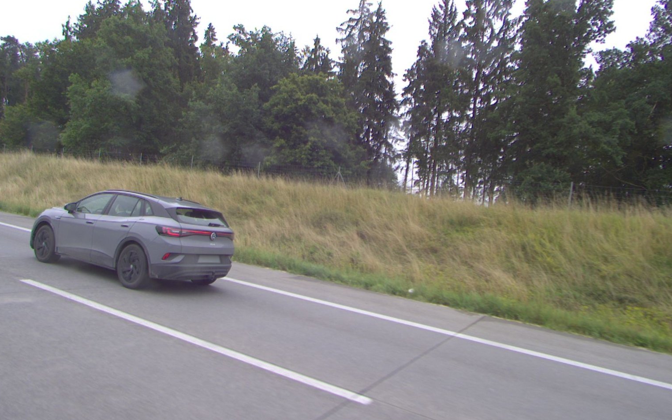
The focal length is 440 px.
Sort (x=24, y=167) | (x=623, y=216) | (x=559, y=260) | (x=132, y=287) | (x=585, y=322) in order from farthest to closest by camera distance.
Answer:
(x=24, y=167) > (x=623, y=216) > (x=559, y=260) > (x=585, y=322) > (x=132, y=287)

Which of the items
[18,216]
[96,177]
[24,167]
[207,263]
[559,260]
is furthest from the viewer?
[24,167]

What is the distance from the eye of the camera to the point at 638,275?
44.0 ft

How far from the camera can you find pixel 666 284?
13.0 m

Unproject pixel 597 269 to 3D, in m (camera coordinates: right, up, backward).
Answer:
(8.25, -1.81, -13.96)

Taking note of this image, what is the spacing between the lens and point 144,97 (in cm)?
4451

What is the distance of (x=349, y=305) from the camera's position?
8610 millimetres

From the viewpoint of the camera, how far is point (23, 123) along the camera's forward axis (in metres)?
52.8

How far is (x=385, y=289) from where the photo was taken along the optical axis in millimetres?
11868

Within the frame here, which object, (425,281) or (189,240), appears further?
(425,281)

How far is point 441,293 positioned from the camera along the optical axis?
11295 millimetres

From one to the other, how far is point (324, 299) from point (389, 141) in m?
41.9

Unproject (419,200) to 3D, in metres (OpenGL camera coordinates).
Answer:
(3.67, 0.38, -19.33)

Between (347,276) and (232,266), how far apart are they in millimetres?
6674

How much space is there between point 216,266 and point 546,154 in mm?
31549

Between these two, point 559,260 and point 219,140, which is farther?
point 219,140

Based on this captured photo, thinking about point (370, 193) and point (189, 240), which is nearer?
point (189, 240)

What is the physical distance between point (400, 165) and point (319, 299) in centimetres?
3968

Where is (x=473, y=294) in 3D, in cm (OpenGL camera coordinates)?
(355, -209, -1130)

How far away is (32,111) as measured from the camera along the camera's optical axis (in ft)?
187

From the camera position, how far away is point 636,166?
39769mm

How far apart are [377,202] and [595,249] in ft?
27.8

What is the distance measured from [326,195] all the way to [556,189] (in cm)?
1908
